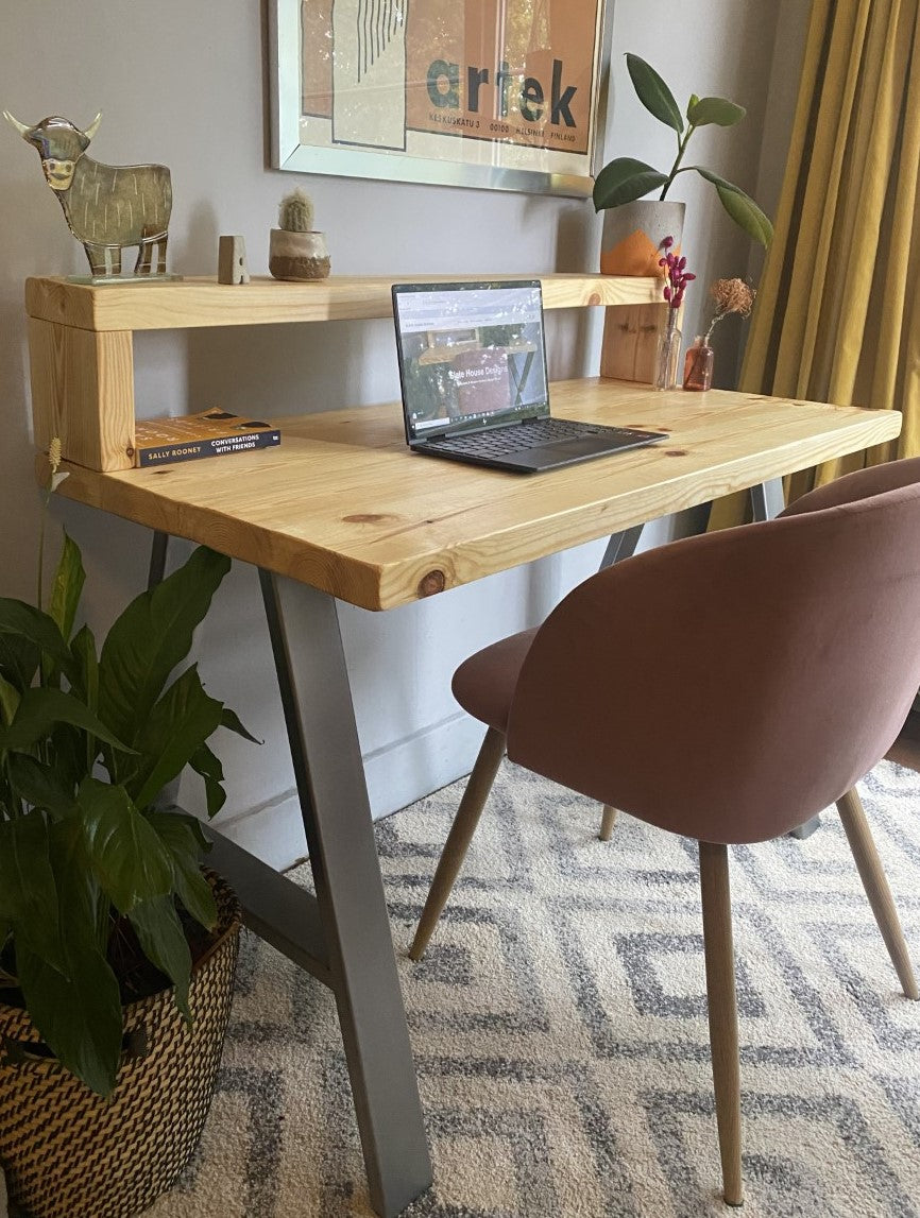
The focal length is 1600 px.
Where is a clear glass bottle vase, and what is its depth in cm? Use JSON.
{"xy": [668, 355], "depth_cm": 281.0}
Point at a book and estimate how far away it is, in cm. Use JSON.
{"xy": [199, 436], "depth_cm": 213.0}
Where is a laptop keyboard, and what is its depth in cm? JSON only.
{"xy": [522, 436], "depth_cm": 229.4}
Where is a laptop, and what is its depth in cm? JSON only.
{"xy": [488, 379], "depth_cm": 233.7}
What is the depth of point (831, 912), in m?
2.637
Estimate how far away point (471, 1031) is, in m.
2.339
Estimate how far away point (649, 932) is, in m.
2.569
